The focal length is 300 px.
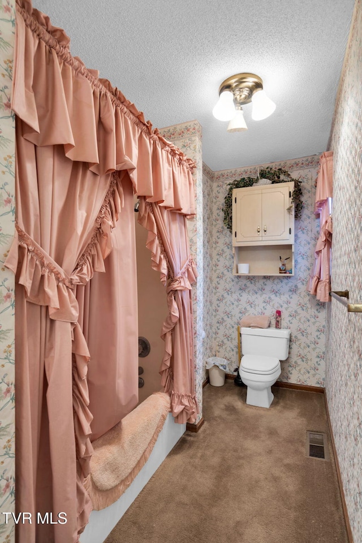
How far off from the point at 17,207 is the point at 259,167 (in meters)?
3.15

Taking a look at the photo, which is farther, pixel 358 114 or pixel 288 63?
pixel 288 63

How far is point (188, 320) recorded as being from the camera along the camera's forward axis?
2379 mm

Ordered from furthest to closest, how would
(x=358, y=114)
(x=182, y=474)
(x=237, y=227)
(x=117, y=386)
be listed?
1. (x=237, y=227)
2. (x=182, y=474)
3. (x=117, y=386)
4. (x=358, y=114)

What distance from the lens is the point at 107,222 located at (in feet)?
4.76

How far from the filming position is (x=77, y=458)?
4.22ft

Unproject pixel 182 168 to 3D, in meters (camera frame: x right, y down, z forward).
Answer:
(0.01, -0.82, 2.36)

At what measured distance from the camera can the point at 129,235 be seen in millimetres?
1734

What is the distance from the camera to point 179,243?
7.64ft

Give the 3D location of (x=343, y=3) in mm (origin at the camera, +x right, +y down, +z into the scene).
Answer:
(784, -1291, 1432)

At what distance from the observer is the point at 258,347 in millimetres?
3387

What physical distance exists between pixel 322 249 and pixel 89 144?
2332mm

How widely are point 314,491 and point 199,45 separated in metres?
2.79

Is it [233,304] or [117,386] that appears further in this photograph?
[233,304]

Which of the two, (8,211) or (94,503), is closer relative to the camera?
(8,211)

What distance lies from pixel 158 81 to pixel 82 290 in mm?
1557

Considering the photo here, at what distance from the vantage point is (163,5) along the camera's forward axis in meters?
1.45

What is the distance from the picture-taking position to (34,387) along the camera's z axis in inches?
43.8

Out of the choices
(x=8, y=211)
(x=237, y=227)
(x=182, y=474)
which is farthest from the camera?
(x=237, y=227)

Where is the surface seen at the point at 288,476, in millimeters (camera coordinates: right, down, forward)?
(728, 1393, 2018)

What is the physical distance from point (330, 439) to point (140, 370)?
1695mm

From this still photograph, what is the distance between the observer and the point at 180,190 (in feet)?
7.42

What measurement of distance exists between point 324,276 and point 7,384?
8.88ft
